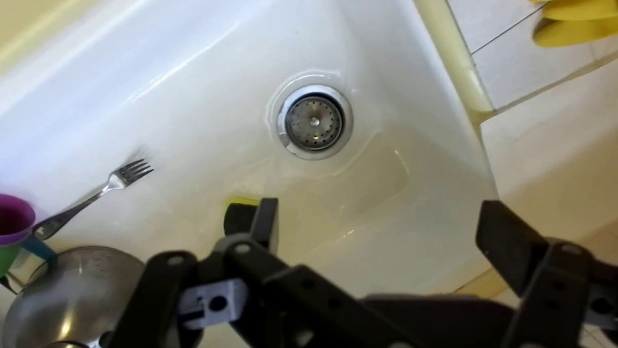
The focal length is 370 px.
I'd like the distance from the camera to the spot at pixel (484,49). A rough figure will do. 14 inches
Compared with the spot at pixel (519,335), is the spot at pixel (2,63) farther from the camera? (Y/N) Y
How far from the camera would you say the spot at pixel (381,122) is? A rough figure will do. 22 inches
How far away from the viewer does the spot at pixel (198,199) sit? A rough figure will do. 22 inches
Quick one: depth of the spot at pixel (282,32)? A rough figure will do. 19 inches
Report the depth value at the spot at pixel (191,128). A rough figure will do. 20 inches
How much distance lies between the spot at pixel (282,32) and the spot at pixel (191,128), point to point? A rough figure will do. 7 inches
